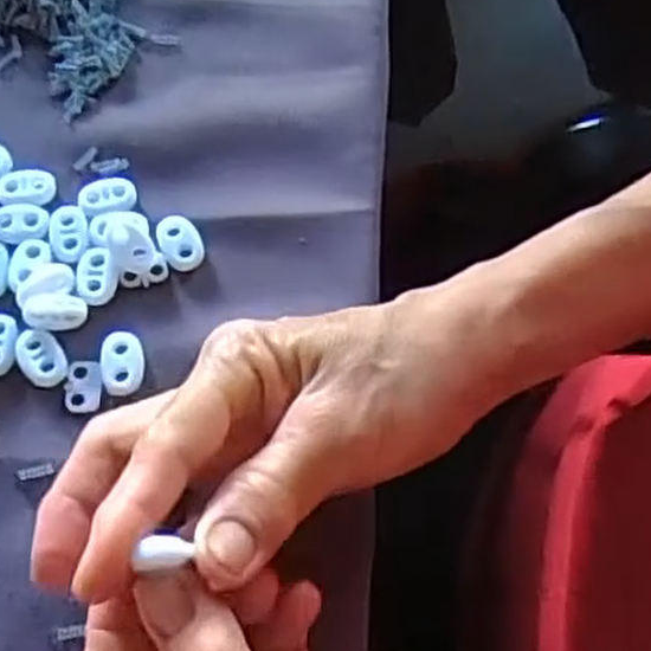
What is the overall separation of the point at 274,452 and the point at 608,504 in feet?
0.455

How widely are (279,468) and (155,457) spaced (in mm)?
33

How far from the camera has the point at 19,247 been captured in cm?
35.3

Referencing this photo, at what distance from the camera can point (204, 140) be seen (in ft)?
1.250

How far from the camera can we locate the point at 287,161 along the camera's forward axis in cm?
38.1

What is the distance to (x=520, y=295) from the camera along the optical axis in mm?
295

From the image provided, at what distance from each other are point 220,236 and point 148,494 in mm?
136

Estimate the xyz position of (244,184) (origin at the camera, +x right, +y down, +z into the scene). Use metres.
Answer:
(-0.032, -0.057, 0.373)

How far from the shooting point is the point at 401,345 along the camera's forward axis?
0.906 feet

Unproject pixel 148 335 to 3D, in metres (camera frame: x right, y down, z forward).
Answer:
(-0.065, 0.003, 0.349)

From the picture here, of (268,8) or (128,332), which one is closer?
(128,332)

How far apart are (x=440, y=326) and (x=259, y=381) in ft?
0.183

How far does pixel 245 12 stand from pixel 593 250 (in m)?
0.192

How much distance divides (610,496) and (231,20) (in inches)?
9.64

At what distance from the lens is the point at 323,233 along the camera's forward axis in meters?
0.367

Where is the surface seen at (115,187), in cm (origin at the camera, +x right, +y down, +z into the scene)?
(-8.2, -5.4, 36.2)

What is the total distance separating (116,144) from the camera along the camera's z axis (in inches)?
14.75

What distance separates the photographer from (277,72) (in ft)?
1.308

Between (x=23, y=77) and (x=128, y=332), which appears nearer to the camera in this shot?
(x=128, y=332)

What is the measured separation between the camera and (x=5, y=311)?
0.344 m
